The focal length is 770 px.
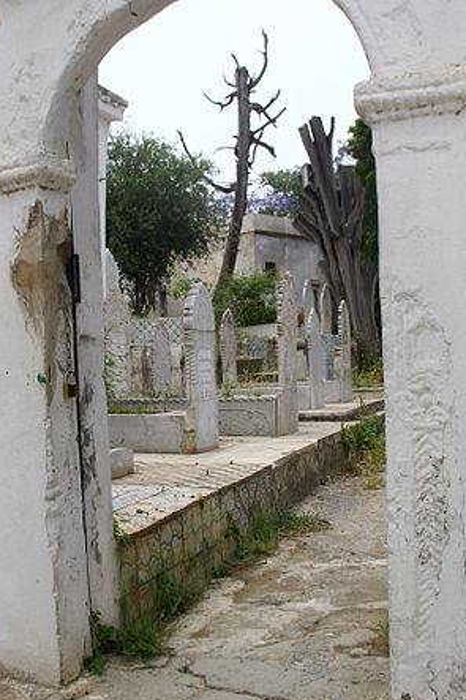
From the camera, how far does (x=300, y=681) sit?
3.39 m

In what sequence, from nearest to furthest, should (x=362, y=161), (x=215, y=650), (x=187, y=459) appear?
(x=215, y=650) < (x=187, y=459) < (x=362, y=161)

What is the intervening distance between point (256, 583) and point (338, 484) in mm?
3553

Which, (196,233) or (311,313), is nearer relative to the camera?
(311,313)

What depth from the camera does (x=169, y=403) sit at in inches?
390

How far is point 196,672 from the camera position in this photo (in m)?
3.54

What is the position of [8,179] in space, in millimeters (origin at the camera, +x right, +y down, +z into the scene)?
(-973, -740, 3313)

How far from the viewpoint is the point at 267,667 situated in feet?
11.8

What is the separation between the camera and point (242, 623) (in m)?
4.28

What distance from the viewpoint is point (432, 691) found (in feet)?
8.44

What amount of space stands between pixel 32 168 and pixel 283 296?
22.0 ft

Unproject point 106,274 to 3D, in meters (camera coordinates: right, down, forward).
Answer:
(-2.21, -1.33, 13.43)

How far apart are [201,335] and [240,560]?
2.89m

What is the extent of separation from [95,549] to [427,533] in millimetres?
1675

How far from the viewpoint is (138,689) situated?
10.9ft

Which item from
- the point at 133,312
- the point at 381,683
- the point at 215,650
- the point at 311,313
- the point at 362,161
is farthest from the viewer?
the point at 133,312

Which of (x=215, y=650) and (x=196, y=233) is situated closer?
(x=215, y=650)

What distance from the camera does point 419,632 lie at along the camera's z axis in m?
2.60

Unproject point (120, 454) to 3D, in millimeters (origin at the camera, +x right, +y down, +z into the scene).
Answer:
(-908, 843, 6232)

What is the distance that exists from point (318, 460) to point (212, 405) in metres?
1.30

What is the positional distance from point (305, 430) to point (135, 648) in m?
5.99

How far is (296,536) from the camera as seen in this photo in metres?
6.33
